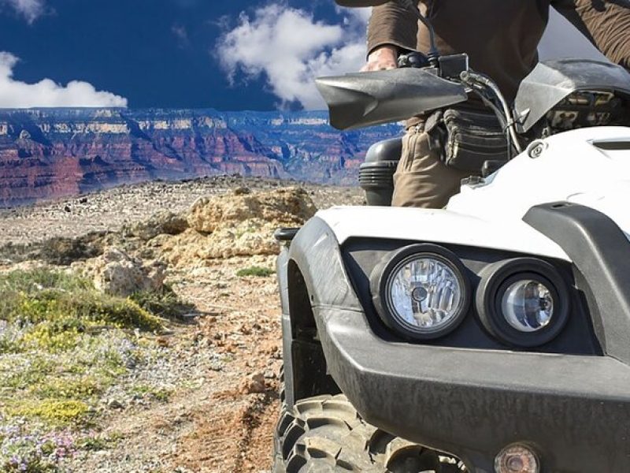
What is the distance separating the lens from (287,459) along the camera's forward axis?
7.85 feet

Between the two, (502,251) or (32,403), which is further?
(32,403)

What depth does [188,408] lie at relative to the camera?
529cm

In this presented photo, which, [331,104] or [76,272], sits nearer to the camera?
[331,104]

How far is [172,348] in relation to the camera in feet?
24.6

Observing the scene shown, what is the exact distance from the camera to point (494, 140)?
114 inches

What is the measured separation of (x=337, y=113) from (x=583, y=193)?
77cm

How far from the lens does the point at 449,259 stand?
69.4 inches

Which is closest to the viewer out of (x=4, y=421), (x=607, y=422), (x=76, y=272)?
(x=607, y=422)

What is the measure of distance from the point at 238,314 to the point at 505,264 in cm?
829

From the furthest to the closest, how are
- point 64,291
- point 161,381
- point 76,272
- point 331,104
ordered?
point 76,272 → point 64,291 → point 161,381 → point 331,104

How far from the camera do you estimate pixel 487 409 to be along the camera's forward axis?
1552 mm

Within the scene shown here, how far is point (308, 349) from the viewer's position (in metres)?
2.54

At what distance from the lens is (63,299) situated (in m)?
8.15

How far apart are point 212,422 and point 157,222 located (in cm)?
1280

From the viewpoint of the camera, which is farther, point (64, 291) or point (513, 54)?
point (64, 291)

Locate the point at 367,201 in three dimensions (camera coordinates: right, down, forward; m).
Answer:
(0.27, -0.18, 3.95)

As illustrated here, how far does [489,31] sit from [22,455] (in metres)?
3.25

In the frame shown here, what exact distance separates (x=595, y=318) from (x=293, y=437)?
0.98 meters

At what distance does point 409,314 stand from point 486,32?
2.01m

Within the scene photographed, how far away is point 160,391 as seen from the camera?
5875 mm

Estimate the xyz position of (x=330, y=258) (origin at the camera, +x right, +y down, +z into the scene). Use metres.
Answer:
(0.04, 0.05, 1.86)

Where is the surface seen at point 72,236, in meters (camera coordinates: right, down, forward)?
(-6.69, -0.01, 21.42)
